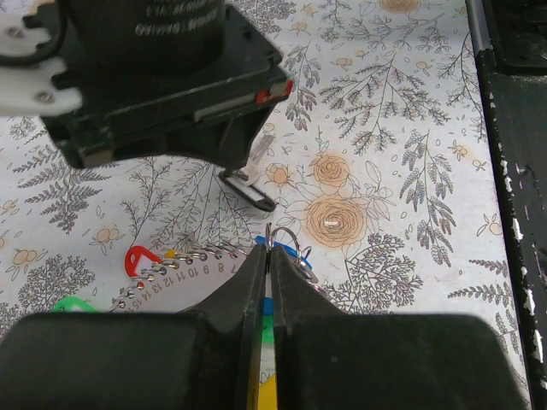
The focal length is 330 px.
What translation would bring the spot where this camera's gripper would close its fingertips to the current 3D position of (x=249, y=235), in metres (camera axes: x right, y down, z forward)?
(-0.014, -0.001, 0.077)

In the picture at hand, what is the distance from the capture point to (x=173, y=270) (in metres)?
0.164

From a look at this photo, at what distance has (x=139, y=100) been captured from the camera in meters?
0.112

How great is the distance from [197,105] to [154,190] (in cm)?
14.2

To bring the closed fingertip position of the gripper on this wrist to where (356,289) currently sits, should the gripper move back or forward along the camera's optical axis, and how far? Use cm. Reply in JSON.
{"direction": "forward", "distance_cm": 5.4}

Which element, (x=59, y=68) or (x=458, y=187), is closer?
(x=59, y=68)

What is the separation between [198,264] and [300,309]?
93 millimetres

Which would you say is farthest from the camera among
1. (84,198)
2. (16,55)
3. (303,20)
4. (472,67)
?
(303,20)

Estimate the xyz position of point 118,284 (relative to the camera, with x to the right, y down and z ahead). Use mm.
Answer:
(-103, 49, 217)

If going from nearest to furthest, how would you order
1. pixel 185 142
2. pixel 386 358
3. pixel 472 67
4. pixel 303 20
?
pixel 386 358, pixel 185 142, pixel 472 67, pixel 303 20

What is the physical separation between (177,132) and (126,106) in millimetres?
54

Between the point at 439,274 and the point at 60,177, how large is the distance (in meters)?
0.288

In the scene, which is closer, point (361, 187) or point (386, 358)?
point (386, 358)

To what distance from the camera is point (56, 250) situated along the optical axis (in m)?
0.233

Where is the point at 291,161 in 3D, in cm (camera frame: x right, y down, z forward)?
(1.2, -3.7, 25.2)

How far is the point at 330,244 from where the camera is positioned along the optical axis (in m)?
0.218

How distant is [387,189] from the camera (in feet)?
0.767

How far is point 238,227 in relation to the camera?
0.752ft

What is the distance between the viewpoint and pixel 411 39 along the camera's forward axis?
0.306 metres

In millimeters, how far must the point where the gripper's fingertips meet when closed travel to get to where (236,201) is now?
97

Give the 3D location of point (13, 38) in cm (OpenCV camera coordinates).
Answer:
(-9.4, -6.2, 11.9)

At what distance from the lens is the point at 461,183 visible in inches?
9.08

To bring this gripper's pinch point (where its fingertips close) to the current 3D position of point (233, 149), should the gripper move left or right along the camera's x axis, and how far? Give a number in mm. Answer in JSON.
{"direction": "left", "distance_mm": 22}

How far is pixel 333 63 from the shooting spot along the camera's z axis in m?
0.299

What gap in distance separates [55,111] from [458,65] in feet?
1.003

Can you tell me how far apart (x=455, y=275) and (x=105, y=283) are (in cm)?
22.3

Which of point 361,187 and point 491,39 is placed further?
point 491,39
